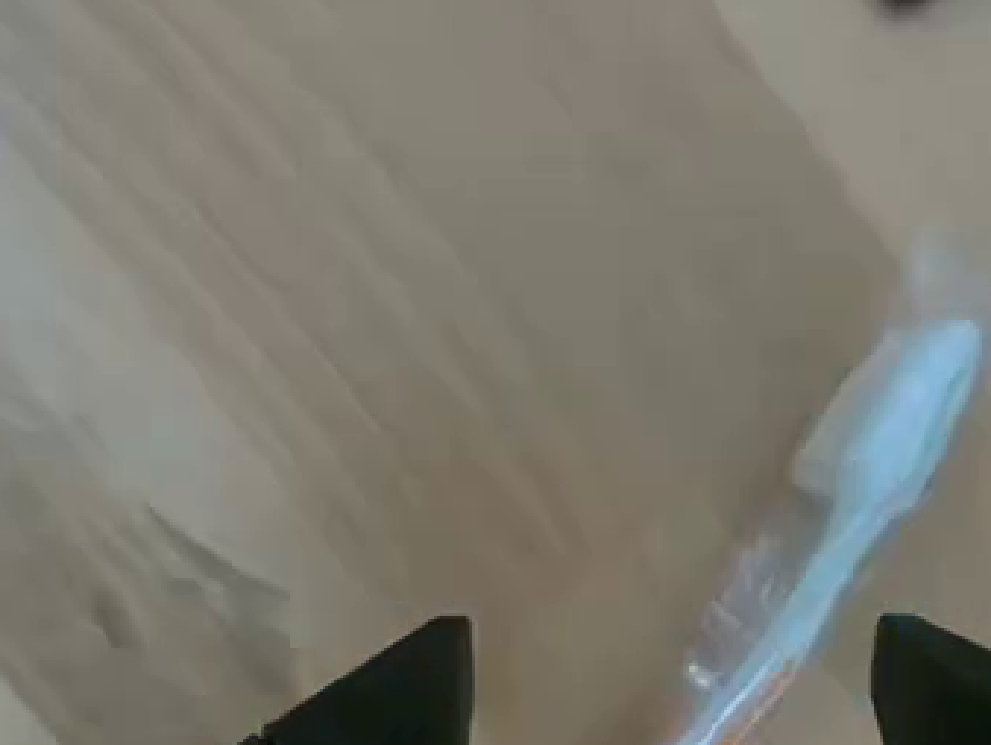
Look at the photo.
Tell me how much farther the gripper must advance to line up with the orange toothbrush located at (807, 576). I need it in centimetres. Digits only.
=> 2.9
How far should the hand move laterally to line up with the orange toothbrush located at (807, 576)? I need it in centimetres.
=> right: 2.3
